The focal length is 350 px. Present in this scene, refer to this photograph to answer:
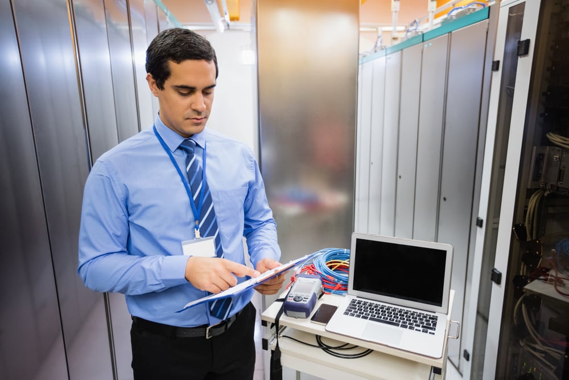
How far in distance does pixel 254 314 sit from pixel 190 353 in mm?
320

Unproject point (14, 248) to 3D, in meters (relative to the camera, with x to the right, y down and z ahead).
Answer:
(-1.04, 0.22, 1.34)

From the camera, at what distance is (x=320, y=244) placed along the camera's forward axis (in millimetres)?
2539

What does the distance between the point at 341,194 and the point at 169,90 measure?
1.61m

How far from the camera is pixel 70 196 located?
1.70 metres

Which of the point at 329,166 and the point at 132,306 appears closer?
the point at 132,306

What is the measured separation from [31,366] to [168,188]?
1.03 metres

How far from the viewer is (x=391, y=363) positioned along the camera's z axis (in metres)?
1.42

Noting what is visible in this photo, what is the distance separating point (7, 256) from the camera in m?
1.30

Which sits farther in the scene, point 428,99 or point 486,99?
point 428,99

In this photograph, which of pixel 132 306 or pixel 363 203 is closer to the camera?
pixel 132 306

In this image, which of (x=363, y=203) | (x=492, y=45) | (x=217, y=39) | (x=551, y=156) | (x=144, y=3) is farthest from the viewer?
(x=217, y=39)

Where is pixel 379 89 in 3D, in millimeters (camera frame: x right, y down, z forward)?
(1074, -1141, 3955)

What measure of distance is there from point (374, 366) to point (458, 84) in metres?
1.95

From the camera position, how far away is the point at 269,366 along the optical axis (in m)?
1.54

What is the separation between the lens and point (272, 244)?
138cm

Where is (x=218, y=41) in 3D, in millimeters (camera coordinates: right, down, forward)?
(-1075, -2399, 5660)

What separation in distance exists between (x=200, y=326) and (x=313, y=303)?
1.90ft

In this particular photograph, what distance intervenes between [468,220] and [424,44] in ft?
4.92

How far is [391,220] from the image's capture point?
3682 millimetres

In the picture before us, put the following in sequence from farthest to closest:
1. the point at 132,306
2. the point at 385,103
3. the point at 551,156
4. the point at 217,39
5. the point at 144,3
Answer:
the point at 217,39, the point at 385,103, the point at 144,3, the point at 551,156, the point at 132,306

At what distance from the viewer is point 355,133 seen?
243cm

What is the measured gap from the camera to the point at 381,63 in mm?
3857
